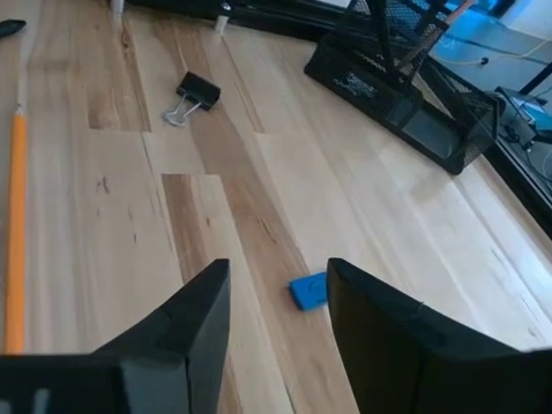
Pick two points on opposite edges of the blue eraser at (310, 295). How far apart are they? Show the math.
Real span ~ 2.2 cm
Endpoints: (306, 275), (314, 309)
Span in the image = sqrt((314 - 306)**2 + (309 - 275)**2) = 35 px
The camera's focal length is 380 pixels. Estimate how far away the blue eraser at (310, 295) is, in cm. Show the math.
Distance = focal length * real span / span in the image = 380 * 2.2 / 35 = 23.9 cm
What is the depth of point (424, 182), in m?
0.372
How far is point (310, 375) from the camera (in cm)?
21.2
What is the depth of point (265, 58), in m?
0.399
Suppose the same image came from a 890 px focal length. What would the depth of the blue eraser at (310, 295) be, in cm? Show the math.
Distance = focal length * real span / span in the image = 890 * 2.2 / 35 = 55.9 cm
